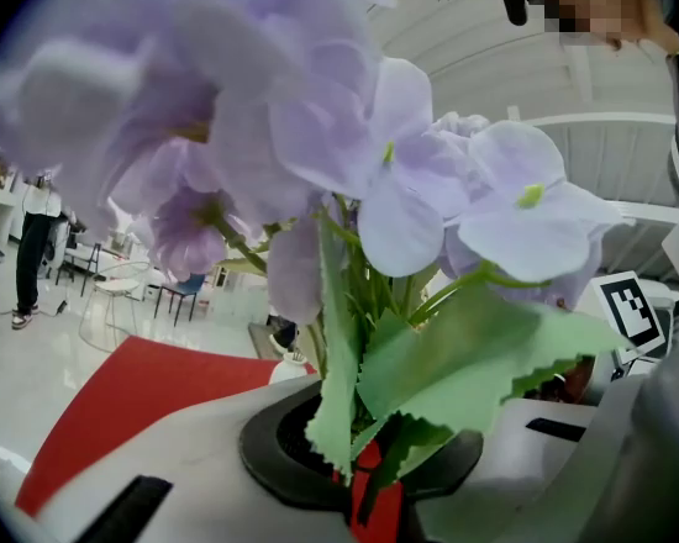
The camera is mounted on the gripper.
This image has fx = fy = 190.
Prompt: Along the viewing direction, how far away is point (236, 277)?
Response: 265 cm.

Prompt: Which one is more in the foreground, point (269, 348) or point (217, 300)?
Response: Point (269, 348).

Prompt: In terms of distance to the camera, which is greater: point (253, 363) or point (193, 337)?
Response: Point (193, 337).

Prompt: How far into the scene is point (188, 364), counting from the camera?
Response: 31 cm.

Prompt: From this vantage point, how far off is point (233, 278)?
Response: 263 cm.

